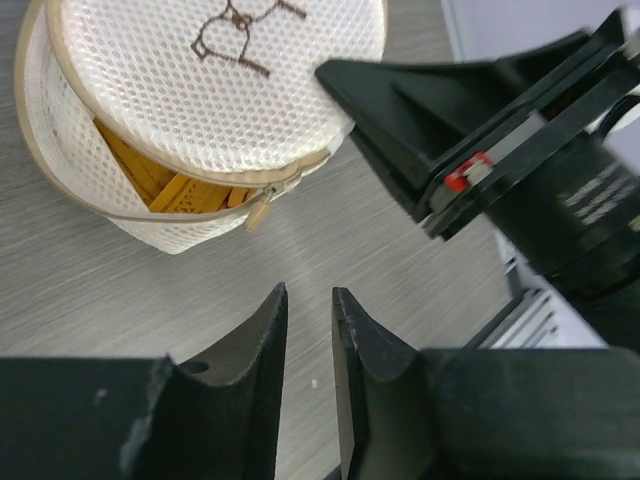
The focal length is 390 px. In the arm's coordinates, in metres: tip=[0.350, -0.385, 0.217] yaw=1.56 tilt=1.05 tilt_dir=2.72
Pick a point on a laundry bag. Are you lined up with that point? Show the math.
Laundry bag: pixel (199, 90)
Where the gripper would land if it went straight down: (171, 274)
Gap right in the picture ≈ -0.028 m, after correcting for the viewing angle (in raw pixels, the point is right of the landing spot)
Gap up in the picture ≈ 0.088 m
Picture right, in the arm's axes = (cos(yaw), sin(yaw)) = (cos(1.56), sin(1.56)) = (0.011, 1.000)
Picture up, in the arm's axes = (-sin(yaw), cos(yaw)) = (-1.000, 0.011)
Move = gap right * picture right + gap up * picture up = -0.028 * (0.011, 1.000) + 0.088 * (-1.000, 0.011) = (-0.088, -0.027) m
Target = tip + move = (0.350, -0.385) + (-0.088, -0.027) = (0.262, -0.412) m
Distance to move = sqrt((-0.088)^2 + (-0.027)^2) = 0.092 m
Lined up (within 0.02 m)? 0.092 >= 0.02, so no
